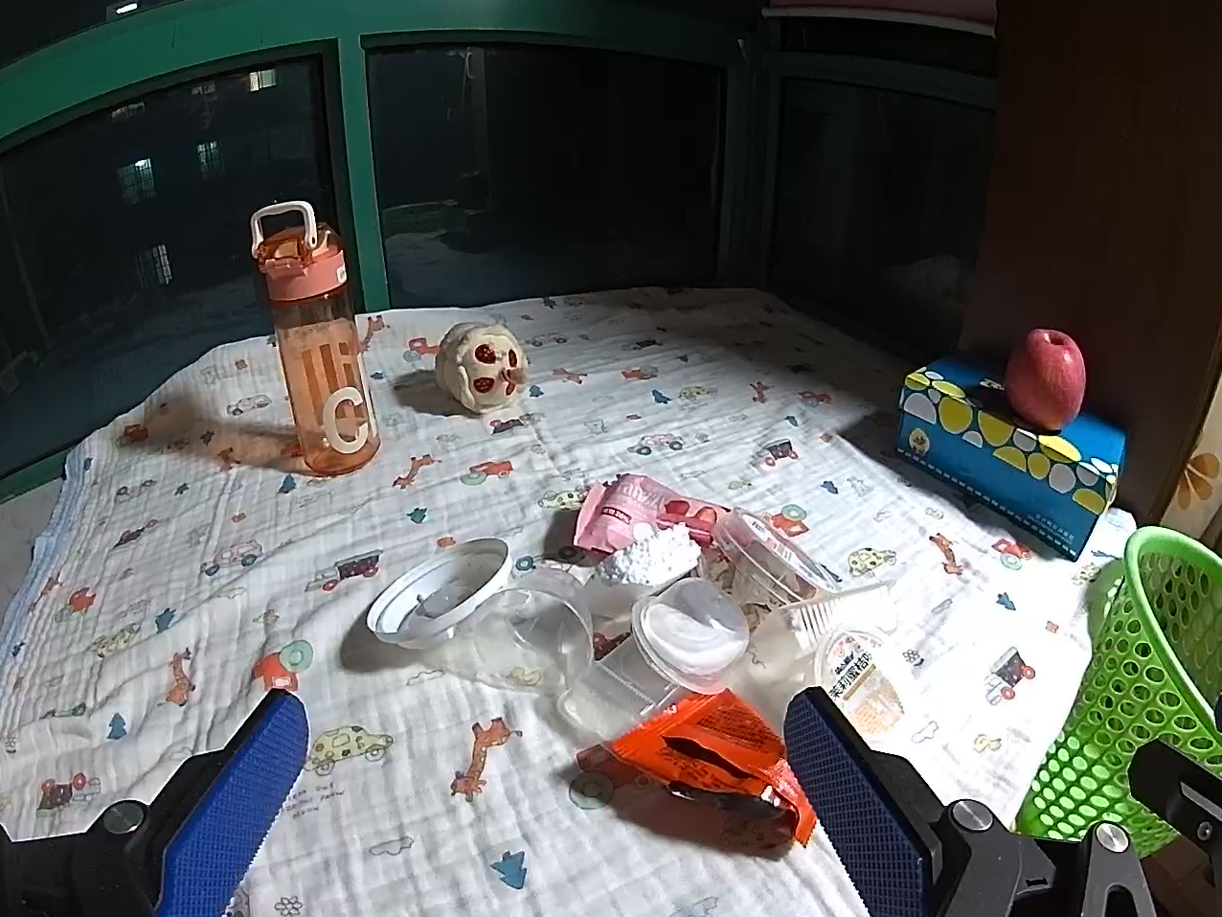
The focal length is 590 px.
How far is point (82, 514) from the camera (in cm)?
46.8
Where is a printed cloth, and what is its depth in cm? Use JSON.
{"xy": [445, 835], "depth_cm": 24.8}
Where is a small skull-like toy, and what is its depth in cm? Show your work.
Location: (482, 365)
Opposite edges: (471, 412), (491, 322)
Apparent size = √((491 - 471)² + (412 - 322)²) = 92 px
Actual size ≈ 9.0 cm
Depth = focal length · actual size / apparent size = 590 · 9.0 / 92 = 57.7 cm
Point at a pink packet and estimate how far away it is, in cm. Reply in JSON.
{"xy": [638, 508], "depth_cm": 40.4}
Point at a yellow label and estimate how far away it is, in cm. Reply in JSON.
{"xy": [863, 672], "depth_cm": 26.7}
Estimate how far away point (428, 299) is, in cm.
70.9
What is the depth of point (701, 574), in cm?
32.1
